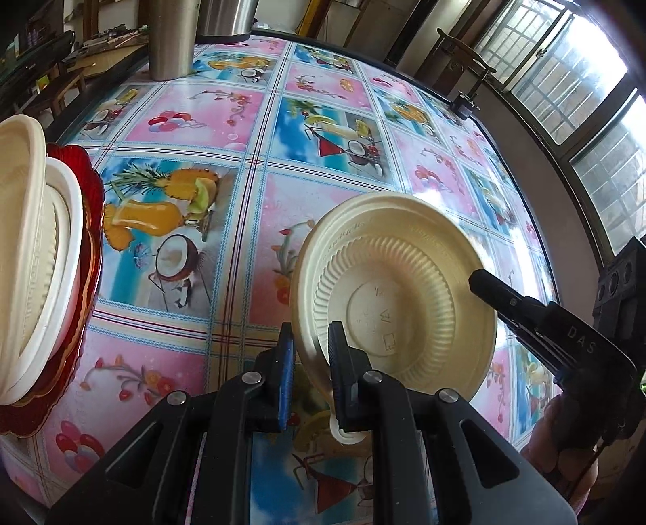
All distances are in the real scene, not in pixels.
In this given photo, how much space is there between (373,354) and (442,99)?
68.3 centimetres

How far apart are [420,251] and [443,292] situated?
3.6 cm

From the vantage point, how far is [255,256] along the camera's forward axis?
0.163 metres

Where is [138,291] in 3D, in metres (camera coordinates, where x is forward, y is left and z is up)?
(0.129, 0.107, -0.017)

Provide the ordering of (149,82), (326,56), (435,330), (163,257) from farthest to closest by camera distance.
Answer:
(326,56)
(149,82)
(435,330)
(163,257)

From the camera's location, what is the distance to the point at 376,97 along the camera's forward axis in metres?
0.333

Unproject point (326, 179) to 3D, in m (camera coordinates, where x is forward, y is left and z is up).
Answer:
(0.211, -0.014, 0.075)

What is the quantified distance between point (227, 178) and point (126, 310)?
0.404 ft

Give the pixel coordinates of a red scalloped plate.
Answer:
(87, 242)

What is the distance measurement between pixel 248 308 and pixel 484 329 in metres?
0.160

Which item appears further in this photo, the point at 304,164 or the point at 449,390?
the point at 304,164

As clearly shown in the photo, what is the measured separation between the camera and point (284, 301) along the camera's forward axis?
0.157 meters

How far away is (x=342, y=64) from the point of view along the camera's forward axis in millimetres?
376

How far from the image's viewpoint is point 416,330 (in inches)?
6.69

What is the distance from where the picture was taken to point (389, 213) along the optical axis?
0.157 m

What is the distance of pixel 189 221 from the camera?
0.158 metres

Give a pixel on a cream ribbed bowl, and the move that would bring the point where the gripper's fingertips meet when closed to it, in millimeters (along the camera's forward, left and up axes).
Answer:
(404, 283), offset (50, -72, 21)

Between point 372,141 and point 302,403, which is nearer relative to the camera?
point 302,403

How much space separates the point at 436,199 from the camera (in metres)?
0.254

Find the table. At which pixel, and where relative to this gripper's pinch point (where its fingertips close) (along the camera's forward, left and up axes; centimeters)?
(242, 121), offset (8.5, 6.8, 17.9)
